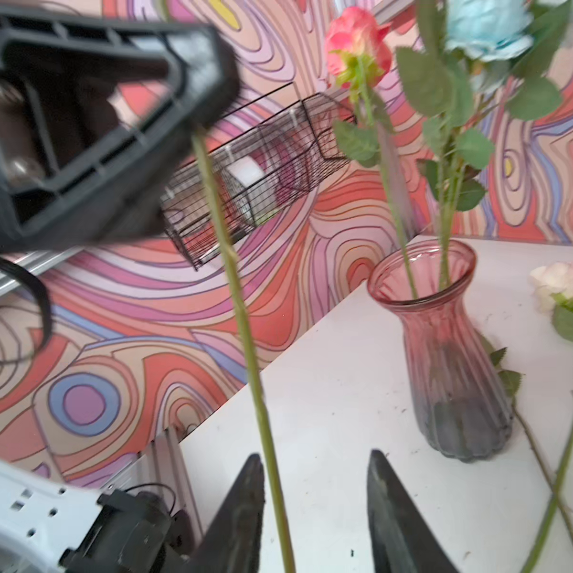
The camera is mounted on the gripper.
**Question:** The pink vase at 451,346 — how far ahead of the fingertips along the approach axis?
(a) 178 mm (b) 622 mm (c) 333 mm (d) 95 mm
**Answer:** a

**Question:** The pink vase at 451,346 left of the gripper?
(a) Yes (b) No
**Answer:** b

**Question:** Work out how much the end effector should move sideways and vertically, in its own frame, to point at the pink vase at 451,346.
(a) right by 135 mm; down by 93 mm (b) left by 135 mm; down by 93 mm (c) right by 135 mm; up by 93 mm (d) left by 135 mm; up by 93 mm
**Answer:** a

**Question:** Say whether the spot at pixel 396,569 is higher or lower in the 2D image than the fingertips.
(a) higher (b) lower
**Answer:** b

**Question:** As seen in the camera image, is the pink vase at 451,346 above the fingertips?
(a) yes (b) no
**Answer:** a

